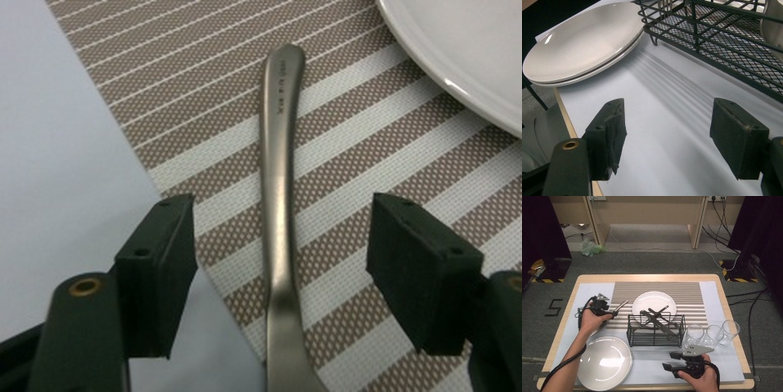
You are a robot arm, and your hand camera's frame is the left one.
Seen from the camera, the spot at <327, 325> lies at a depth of 11.3 cm.
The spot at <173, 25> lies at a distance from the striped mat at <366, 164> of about 11.4 cm.
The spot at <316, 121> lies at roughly 14.7 cm from the camera.
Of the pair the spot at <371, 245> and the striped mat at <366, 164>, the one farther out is the striped mat at <366, 164>.
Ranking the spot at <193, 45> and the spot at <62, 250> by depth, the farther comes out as the spot at <193, 45>.
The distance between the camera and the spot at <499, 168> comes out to 13.9 cm.
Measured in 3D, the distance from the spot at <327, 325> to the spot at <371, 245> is 3.4 cm.
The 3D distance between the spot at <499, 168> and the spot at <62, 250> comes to 16.7 cm.
